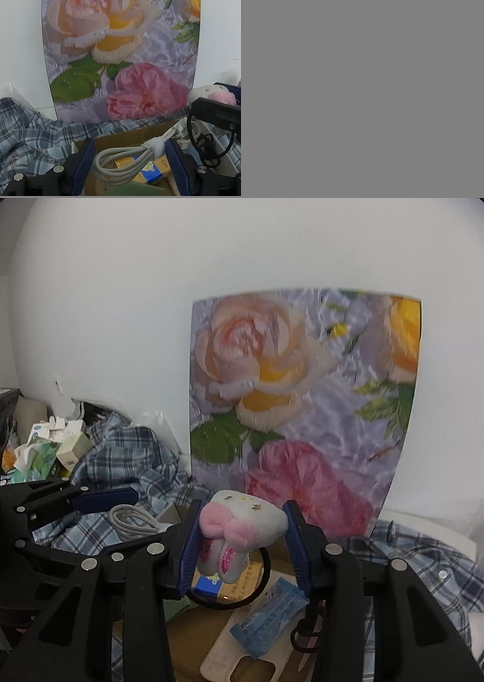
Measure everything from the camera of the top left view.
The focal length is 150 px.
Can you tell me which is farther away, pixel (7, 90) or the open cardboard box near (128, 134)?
Pixel (7, 90) lies farther out.
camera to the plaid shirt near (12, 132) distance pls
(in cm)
It's roughly 22.1 centimeters from the lens.
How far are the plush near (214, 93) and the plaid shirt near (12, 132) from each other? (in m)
About 0.319 meters, straight-line.
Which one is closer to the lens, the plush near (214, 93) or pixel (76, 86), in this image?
The plush near (214, 93) is nearer the lens.
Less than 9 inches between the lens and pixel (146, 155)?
yes
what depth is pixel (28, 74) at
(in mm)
268 millimeters from the camera.
